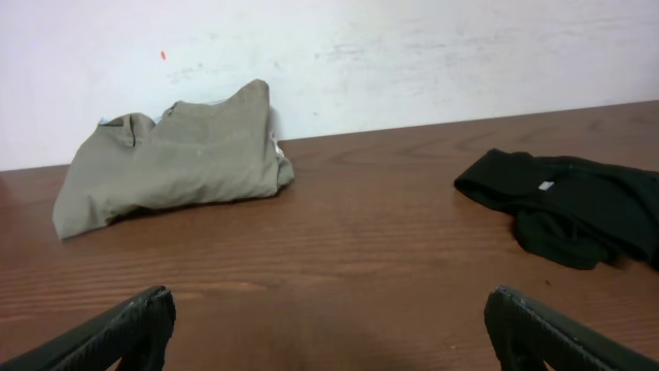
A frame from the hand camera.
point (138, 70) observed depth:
21.0 inches
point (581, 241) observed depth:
12.4 inches
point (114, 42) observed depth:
20.1 inches
